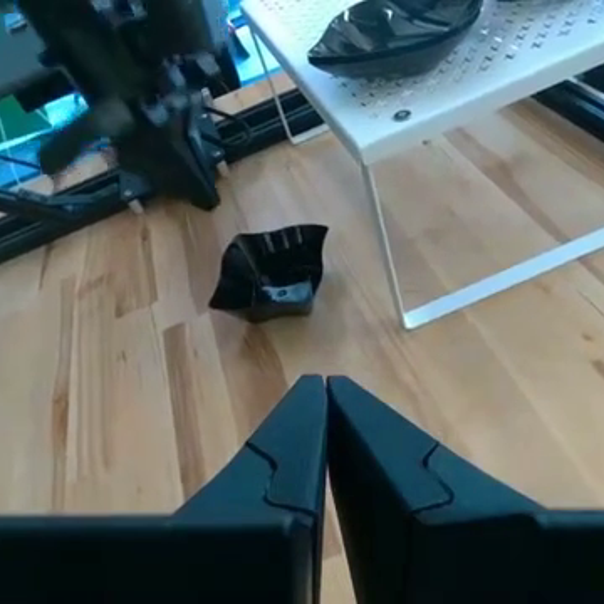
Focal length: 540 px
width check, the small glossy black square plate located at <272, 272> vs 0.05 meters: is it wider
Yes

